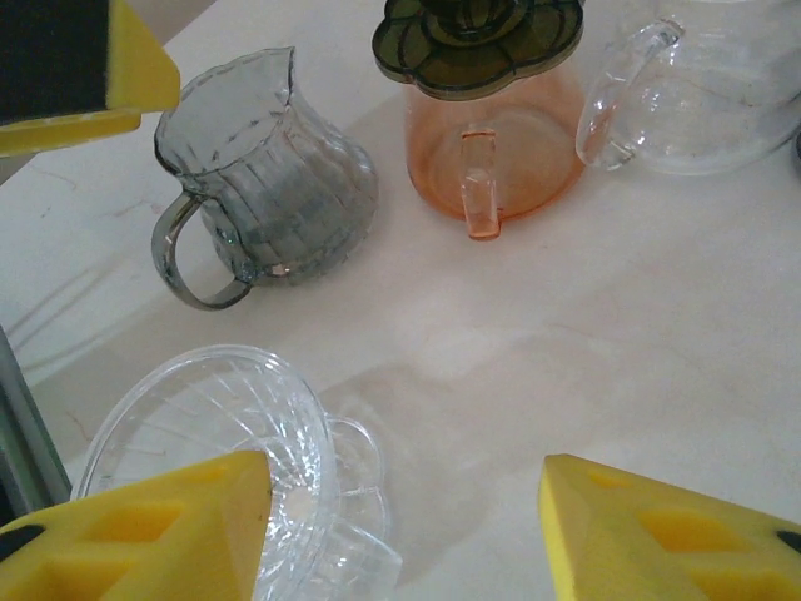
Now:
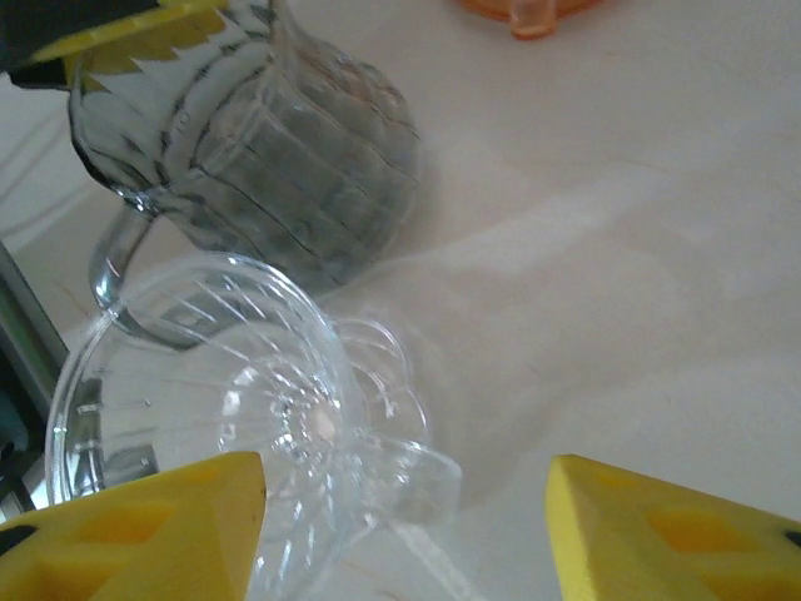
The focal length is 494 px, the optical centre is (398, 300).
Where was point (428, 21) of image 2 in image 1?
[408, 217]
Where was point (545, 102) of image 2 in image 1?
[497, 280]
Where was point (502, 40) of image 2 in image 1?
[464, 234]
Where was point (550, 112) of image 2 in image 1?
[500, 288]
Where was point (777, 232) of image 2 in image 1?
[675, 385]
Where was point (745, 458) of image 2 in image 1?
hidden
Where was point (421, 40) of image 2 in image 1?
[402, 230]
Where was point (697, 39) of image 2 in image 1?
[604, 241]
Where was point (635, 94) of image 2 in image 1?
[563, 278]
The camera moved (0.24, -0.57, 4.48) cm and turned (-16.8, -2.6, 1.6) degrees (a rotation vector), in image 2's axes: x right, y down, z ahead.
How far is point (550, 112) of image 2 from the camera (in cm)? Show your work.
Match in image 1: (500, 288)
Lens distortion: small
Corrected for the turn = (500, 288) rotated by (16.8, 2.6, -1.6) degrees = (527, 133)
Shift in x = 527 − 550 = -23 px
Pixels from centre = 527 − 398 = 129 px
Depth = (focal length × move right − pixels from centre × move ahead) / shift = (494 × 0.24 − 129 × 4.48) / (-23) = (118.56 − 577.92) / (-23) = -459.36 / (-23) = 20.0 cm
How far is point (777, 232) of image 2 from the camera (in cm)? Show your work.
Match in image 1: (675, 385)
Lens distortion: small
Corrected for the turn = (675, 385) rotated by (16.8, 2.6, -1.6) degrees = (704, 231)
Shift in x = 704 − 777 = -73 px
Pixels from centre = 704 − 398 = 306 px
Depth = (focal length × move right − pixels from centre × move ahead) / shift = (494 × 0.24 − 306 × 4.48) / (-73) = (118.56 − 1370.88) / (-73) = -1252.32 / (-73) = 17.2 cm
